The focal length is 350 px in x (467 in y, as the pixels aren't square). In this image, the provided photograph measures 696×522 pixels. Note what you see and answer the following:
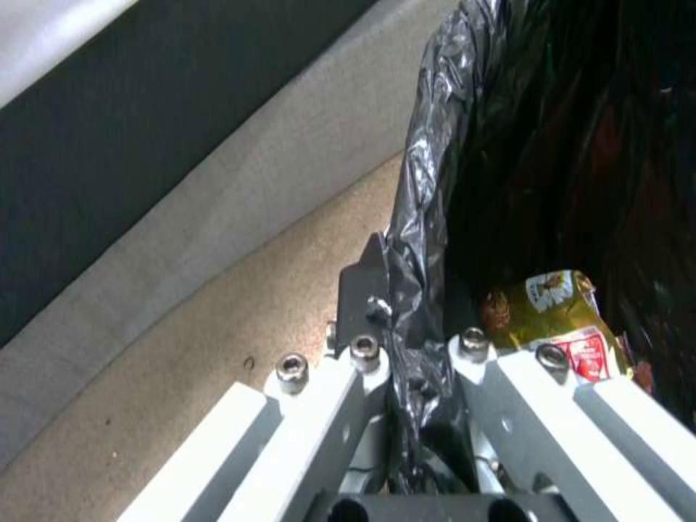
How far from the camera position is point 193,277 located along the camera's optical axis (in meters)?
0.551

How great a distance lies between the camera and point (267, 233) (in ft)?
1.847

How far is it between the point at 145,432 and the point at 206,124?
0.349 meters

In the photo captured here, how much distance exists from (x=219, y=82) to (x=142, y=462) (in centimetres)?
39.7

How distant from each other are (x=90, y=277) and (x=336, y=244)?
32.7cm

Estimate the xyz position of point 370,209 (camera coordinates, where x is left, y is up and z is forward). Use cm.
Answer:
(-3.7, 6.7, 55.0)

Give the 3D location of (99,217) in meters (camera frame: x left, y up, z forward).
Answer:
(0.232, 0.037, 0.333)

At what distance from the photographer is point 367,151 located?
21.79 inches

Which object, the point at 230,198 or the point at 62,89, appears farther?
the point at 230,198

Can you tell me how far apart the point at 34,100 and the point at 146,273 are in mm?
270

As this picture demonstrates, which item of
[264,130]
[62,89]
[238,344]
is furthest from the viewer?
[238,344]

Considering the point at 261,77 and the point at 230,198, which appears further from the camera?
the point at 230,198

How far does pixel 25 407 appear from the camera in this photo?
1.674 feet

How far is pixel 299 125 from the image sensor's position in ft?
1.514

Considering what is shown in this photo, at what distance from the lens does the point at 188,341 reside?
1.785 feet

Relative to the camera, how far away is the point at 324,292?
0.507m

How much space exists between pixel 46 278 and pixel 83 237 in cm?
4.2

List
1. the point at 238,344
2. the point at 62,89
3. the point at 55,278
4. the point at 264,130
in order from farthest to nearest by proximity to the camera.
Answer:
1. the point at 238,344
2. the point at 264,130
3. the point at 55,278
4. the point at 62,89

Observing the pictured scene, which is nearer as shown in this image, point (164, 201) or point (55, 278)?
point (55, 278)

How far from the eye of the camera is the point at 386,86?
0.494 m

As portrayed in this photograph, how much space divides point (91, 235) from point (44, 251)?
36mm

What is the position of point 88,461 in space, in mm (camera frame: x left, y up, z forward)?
(372, -208, 510)

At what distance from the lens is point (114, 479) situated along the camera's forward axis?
48.9 centimetres
